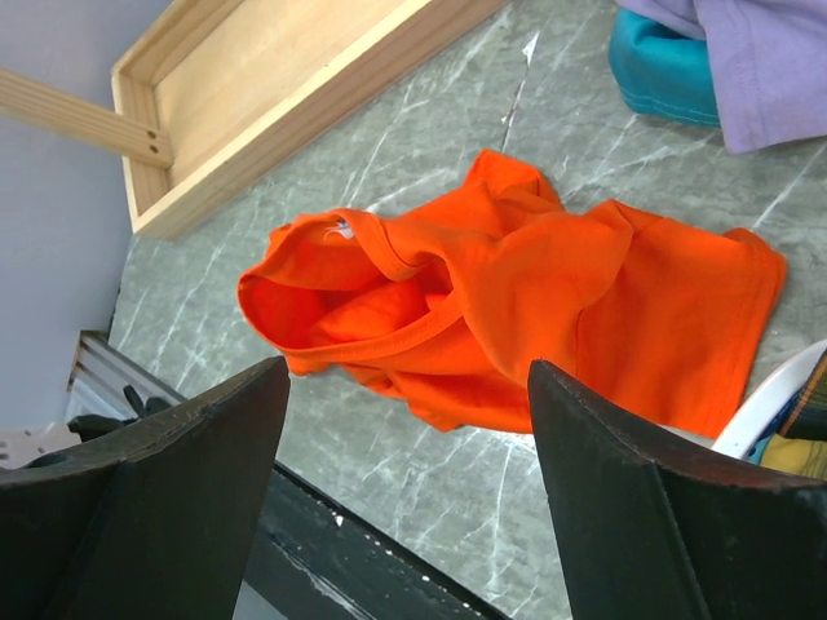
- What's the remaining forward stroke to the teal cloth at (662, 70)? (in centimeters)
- 20.7 cm.
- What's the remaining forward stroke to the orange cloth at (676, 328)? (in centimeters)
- 10.8 cm.
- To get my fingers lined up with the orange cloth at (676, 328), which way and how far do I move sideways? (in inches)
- Right 6.3 in.
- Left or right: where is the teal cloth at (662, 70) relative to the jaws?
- Right.
